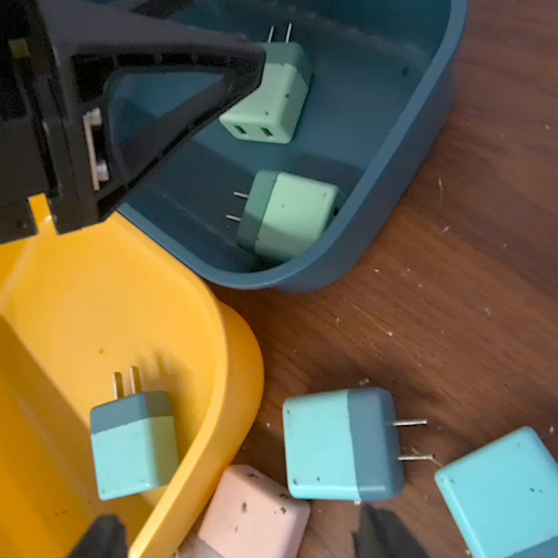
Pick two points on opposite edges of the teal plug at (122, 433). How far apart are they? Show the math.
Actual size ≈ 4.5 cm
Opposite edges: (91, 437), (174, 427)
Size in pixels = √((174 − 91)² + (437 − 427)²) = 84 px
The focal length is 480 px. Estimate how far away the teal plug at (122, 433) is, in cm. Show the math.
Distance from the camera = focal length × actual size ÷ size in pixels = 480 × 4.5 ÷ 84 = 25.7 cm
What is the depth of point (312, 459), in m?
0.210
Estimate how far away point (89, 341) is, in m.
0.321
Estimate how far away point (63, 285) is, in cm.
34.5
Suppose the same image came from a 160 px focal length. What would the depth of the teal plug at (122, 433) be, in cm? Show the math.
Distance from the camera = focal length × actual size ÷ size in pixels = 160 × 4.5 ÷ 84 = 8.6 cm
